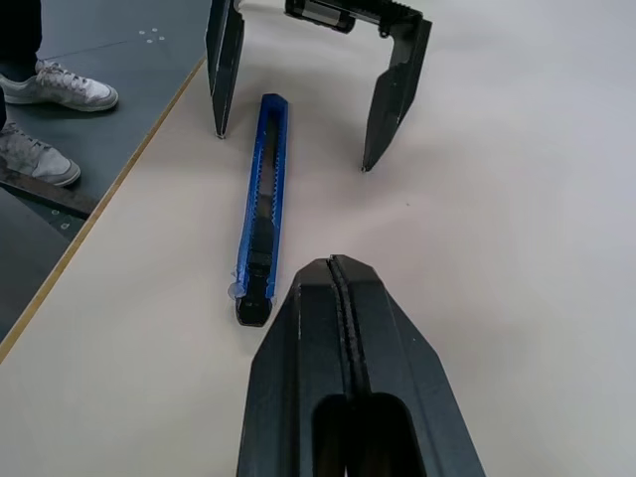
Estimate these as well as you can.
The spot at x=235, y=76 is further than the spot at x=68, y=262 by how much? ~0.05 meters
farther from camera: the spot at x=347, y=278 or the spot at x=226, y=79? the spot at x=226, y=79
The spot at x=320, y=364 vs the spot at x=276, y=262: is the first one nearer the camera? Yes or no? yes
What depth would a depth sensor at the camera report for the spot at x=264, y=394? ~0.06 meters
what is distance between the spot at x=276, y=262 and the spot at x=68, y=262 ~0.07 meters
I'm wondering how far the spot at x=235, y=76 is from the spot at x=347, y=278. ~0.13 meters
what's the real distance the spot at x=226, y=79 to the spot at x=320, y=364 ~0.15 meters
